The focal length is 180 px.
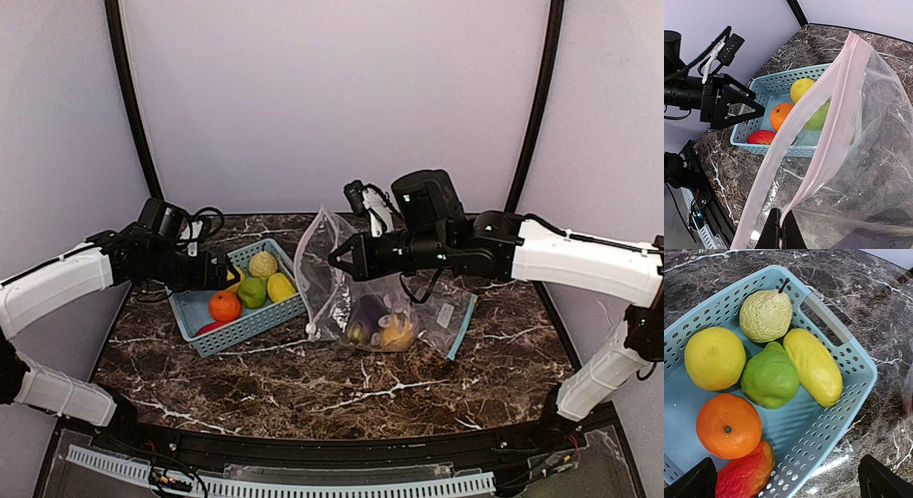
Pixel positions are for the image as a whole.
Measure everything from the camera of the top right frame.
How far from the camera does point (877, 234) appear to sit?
252mm

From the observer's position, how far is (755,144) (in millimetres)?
405

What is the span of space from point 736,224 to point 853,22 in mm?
738

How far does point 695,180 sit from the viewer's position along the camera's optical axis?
0.476m

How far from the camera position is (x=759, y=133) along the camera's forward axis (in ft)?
1.400

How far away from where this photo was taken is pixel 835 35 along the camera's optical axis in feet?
1.873

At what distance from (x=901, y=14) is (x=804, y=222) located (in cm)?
60.2

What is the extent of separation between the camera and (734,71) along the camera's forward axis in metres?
0.655

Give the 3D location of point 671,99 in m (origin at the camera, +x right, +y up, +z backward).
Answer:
(-0.190, 0.042, -0.245)

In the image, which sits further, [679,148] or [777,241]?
[679,148]

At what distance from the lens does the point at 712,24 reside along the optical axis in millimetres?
513

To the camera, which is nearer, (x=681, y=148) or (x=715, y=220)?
(x=715, y=220)

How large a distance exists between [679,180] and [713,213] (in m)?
0.135

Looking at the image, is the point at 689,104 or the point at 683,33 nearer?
the point at 689,104

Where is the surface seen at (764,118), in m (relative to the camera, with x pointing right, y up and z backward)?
(-0.070, 0.017, -0.513)

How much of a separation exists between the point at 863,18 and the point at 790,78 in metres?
0.351

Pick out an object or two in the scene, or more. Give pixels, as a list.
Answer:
- zip-top bag (868, 130)

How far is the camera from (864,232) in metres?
0.264
